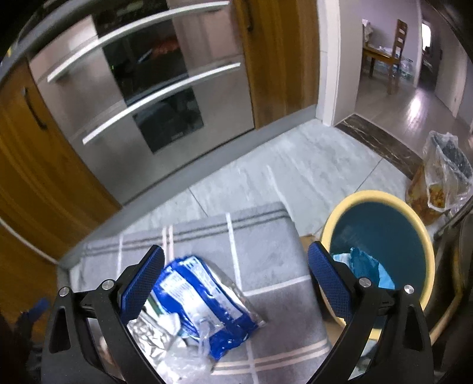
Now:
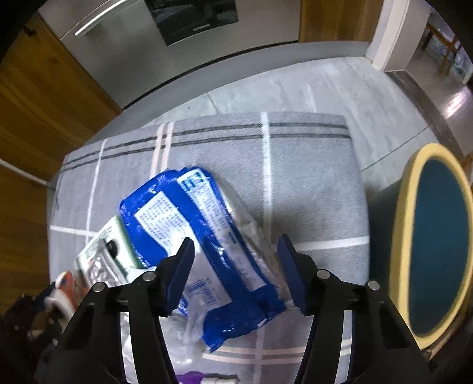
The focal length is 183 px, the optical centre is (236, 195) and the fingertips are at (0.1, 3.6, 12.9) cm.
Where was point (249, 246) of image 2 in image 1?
[229, 294]
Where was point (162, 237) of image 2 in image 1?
[177, 296]
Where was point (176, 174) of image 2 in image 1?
[182, 260]
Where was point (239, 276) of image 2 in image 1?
[226, 311]
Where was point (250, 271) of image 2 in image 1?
[232, 307]
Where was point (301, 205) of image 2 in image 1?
[257, 267]
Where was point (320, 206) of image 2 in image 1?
[269, 265]
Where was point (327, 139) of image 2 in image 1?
[269, 222]
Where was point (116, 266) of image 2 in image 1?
[148, 317]
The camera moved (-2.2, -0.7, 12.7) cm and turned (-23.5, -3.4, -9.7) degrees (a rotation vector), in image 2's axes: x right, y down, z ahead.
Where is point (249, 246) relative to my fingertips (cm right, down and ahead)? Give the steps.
In image 1: (229, 294)
Lens distortion: too large to triangulate
Depth ~ 13.7 cm
Right of the camera ~ 1.0 cm
Down from the camera ~ 4.0 cm
From the fingertips = (right, down, depth) - fingertips = (1.0, 4.0, 13.7) - (0.1, 3.6, 12.9) = (0.9, 0.4, 0.8) cm
Is that point where the fingertips would close? maybe
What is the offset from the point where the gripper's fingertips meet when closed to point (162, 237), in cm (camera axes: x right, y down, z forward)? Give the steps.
In image 1: (177, 296)
Lens distortion: too large to triangulate
Depth ~ 15.2 cm
Right of the camera ~ -6.7 cm
Down from the camera ~ 3.8 cm
From the fingertips = (right, down, depth) - fingertips = (-6.7, 3.8, 15.2) - (0.1, 3.6, 12.9) = (-6.8, 0.2, 2.3) cm
Is that point where the fingertips would close? no
